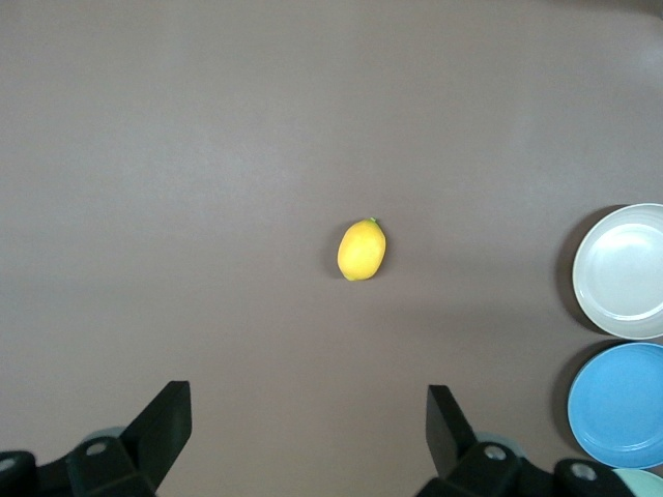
Please report the distance between the lens and the point at [56, 63]. Answer in cm.
The distance from the camera to the point at [56, 63] comes out to 59.1 cm.
What's the camera's distance to the point at [131, 224] in cm?
The camera is separated from the point at [131, 224] by 60.9 cm.
nearer the camera? the point at [491, 474] or the point at [370, 259]
Of the point at [491, 474] and the point at [370, 259], the one in front from the camera's view is the point at [491, 474].
I'd like the distance from the camera to the point at [262, 379]. Answer in cm.
The z-distance from the camera to the point at [262, 379] is 62.6 cm.
How much distance lies between the point at [56, 63] and the point at [580, 364], point to point in cm?
A string stretched from the point at [56, 63] to the point at [580, 364] would measure 91.2 cm.
Camera distance of the point at [121, 77] in cm?
The point at [121, 77] is at a depth of 59.0 cm.
